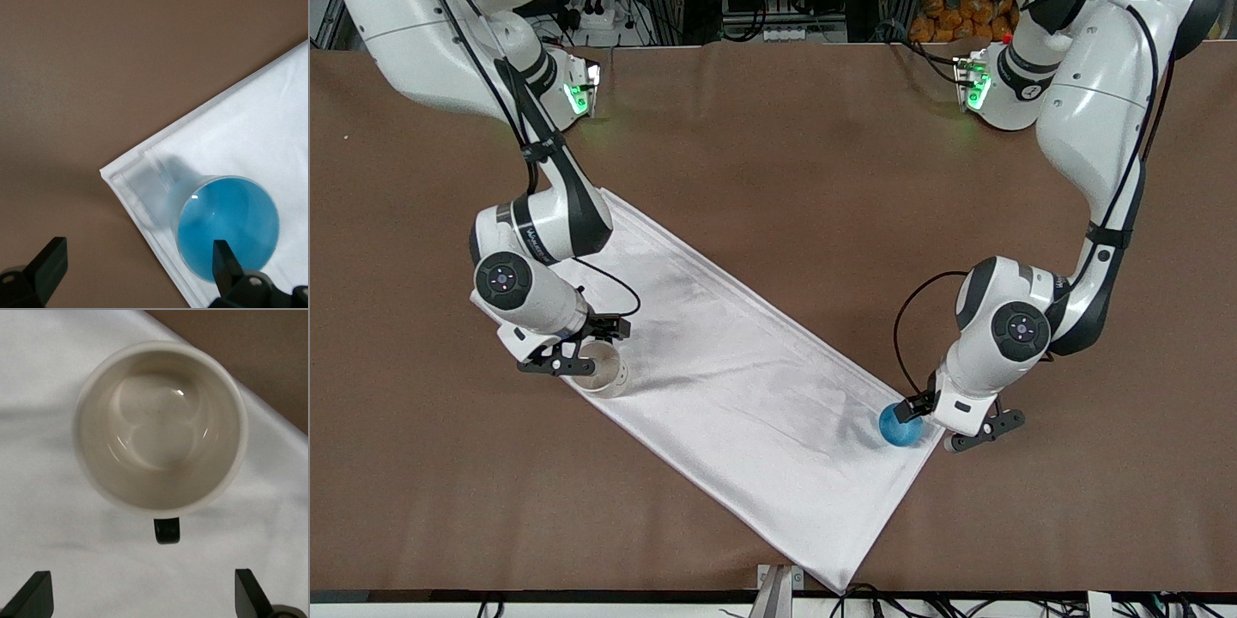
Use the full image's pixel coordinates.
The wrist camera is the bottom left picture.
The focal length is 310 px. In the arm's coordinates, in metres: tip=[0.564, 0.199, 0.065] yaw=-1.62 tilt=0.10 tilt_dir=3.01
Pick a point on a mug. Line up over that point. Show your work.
Mug: at (160, 426)
Going straight down, the gripper lands at: (151, 509)
Gap right in the picture: about 0.009 m
Gap up in the picture: about 0.069 m
Picture right, in the arm's axes = (cos(yaw), sin(yaw)) = (cos(-1.62), sin(-1.62)) = (-0.049, -0.999)
Picture up, in the arm's axes = (-sin(yaw), cos(yaw)) = (0.999, -0.049)
Move = gap right * picture right + gap up * picture up = 0.009 * (-0.049, -0.999) + 0.069 * (0.999, -0.049) = (0.068, -0.012) m
Target = tip + move = (0.564, 0.199) + (0.068, -0.012) = (0.632, 0.187) m
Length of the move = sqrt(0.068^2 + (-0.012)^2) = 0.069 m
Already lined up (within 0.02 m)? 0.069 >= 0.02, so no
